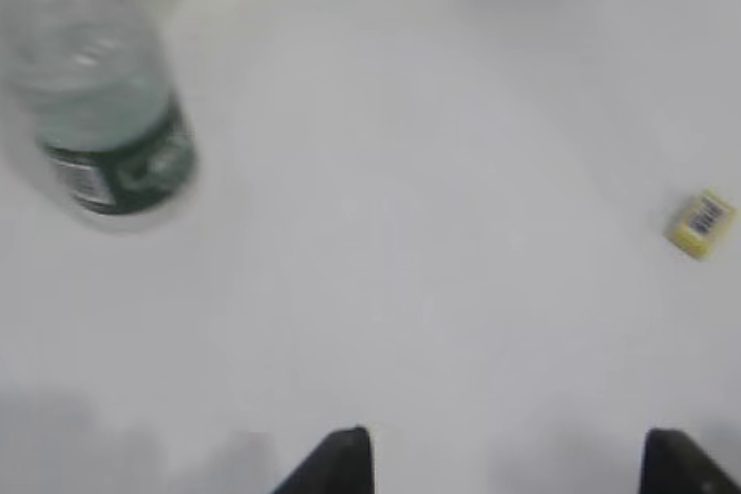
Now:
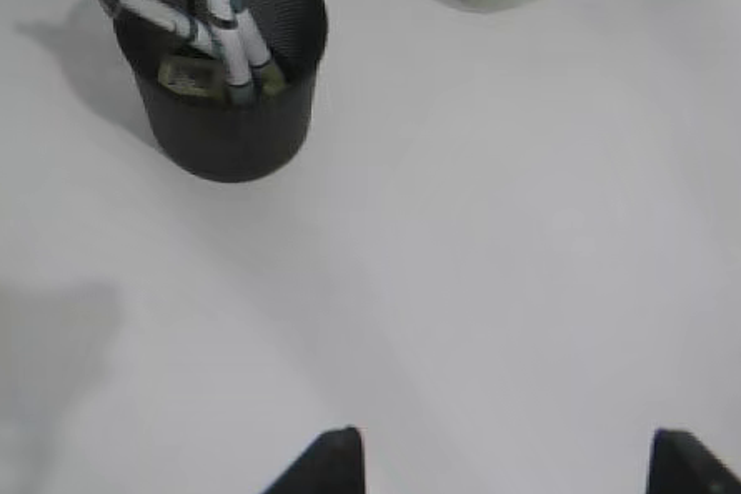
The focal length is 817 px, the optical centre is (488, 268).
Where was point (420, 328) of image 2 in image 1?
[646, 72]
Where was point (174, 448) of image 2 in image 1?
[428, 109]
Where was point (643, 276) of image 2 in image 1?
out of view
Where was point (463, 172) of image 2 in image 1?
out of view
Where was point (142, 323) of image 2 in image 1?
[420, 20]
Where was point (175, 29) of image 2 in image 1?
out of view
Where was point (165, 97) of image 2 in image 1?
out of view
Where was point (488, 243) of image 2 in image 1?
[715, 25]
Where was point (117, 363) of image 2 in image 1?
[396, 42]
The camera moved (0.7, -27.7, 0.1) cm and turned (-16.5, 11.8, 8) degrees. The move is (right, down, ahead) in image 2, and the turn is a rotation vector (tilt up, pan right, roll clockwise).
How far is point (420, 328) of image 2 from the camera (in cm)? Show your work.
Match in image 1: (646, 72)
Lens distortion: small
With the camera's turn undone = (646, 72) rotated by (16.5, -11.8, -8) degrees = (435, -209)
Disparity in y = -209 - 328 = -537 px
Pixels from centre = -209 - 268 = -477 px
Depth = (focal length * move down - pixels from centre * move ahead) / disparity = (817 * (-27.7) - (-477) * 0.1) / (-537) = (-22630.9 - (-47.7)) / (-537) = -22583.2 / (-537) = 42.1 cm
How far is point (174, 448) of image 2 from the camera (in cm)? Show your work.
Match in image 1: (428, 109)
Lens distortion: small
With the camera's turn undone = (428, 109) rotated by (16.5, -11.8, -8) degrees = (193, -146)
Disparity in y = -146 - 448 = -594 px
Pixels from centre = -146 - 268 = -414 px
Depth = (focal length * move down - pixels from centre * move ahead) / disparity = (817 * (-27.7) - (-414) * 0.1) / (-594) = (-22630.9 - (-41.4)) / (-594) = -22589.5 / (-594) = 38.0 cm
